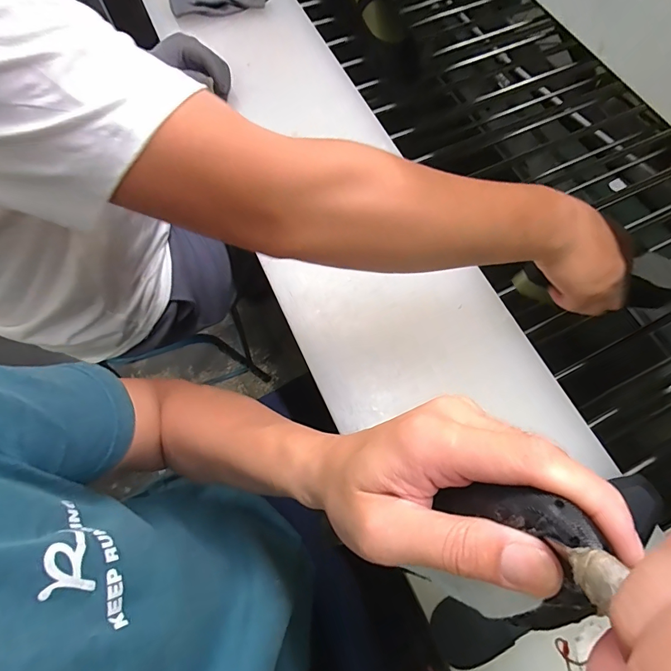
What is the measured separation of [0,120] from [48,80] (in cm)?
4.3

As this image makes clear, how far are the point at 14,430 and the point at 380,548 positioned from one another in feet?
0.743

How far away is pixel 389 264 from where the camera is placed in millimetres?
316

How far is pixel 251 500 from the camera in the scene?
0.517m

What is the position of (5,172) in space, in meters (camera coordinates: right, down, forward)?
(-0.223, -0.111, 0.282)

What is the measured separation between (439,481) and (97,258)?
468 millimetres

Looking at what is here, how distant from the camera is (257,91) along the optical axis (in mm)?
663

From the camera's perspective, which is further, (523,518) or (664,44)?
(664,44)

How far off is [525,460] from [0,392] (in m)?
0.296

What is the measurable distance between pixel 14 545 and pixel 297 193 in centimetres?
24.3

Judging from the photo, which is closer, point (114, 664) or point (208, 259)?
point (114, 664)

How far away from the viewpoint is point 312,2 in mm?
781

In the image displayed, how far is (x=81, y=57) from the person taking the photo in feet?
0.749

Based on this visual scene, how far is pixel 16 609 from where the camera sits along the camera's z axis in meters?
0.205

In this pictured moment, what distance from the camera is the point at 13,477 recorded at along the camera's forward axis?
24.4 centimetres

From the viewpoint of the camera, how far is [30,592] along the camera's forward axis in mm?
212

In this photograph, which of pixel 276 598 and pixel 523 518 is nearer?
pixel 523 518

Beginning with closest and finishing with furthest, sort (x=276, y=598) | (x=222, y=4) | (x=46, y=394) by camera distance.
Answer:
(x=46, y=394)
(x=276, y=598)
(x=222, y=4)

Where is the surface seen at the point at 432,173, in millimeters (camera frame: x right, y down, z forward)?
(73, -120, 292)

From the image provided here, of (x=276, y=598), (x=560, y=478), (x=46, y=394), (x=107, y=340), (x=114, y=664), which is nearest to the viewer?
(x=560, y=478)

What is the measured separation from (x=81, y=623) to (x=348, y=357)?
0.336m

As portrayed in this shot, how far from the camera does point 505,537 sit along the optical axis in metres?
0.160

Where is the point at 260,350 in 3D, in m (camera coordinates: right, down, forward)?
(-0.232, 0.045, 1.299)
